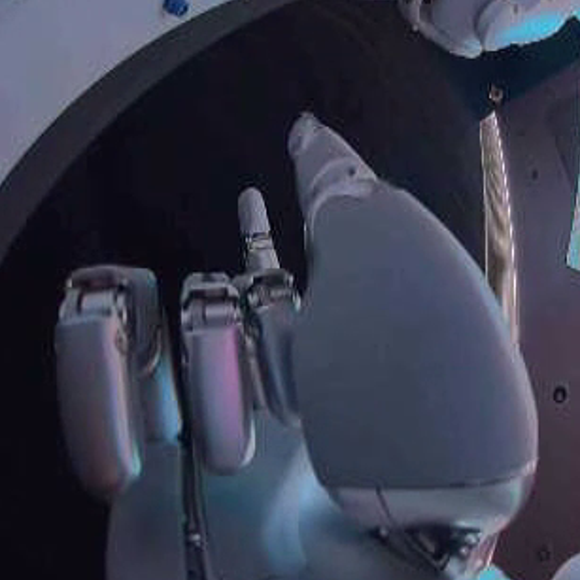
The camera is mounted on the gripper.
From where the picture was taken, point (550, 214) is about 1111 millimeters away.
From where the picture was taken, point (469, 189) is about 1477 millimeters away.
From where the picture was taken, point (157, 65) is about 267 millimeters away.
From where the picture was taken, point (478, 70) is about 1796 millimeters away.
